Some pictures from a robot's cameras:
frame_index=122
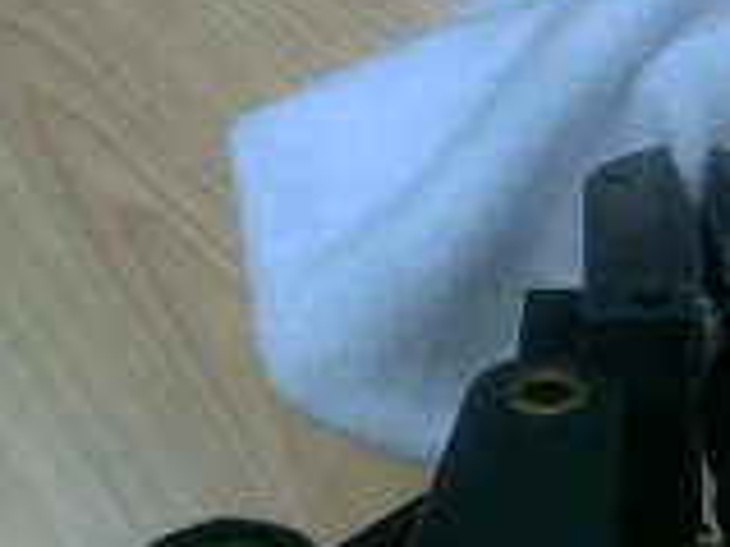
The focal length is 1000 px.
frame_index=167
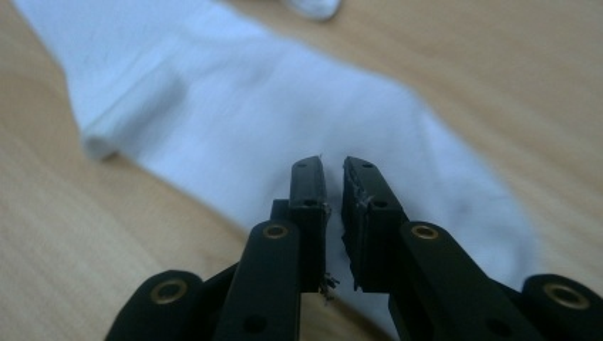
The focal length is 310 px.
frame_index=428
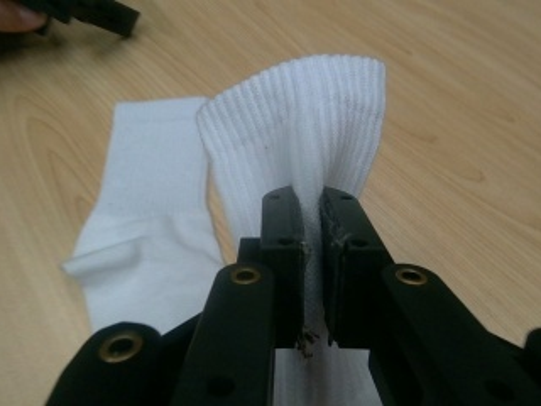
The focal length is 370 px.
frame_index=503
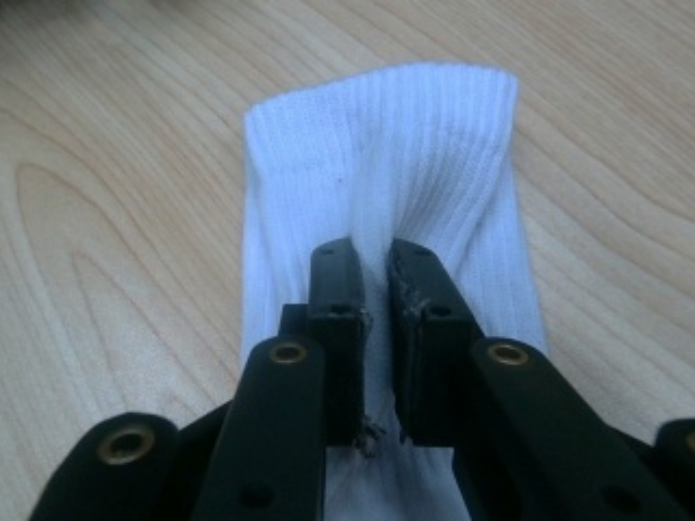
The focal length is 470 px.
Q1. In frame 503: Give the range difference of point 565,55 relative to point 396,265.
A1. 0.053 m

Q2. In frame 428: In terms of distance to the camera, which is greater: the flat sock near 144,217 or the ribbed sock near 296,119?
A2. the flat sock

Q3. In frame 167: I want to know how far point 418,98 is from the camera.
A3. 0.141 m

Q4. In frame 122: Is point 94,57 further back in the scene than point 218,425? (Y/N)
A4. Y

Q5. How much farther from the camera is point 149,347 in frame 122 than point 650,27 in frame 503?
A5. 0.073 m

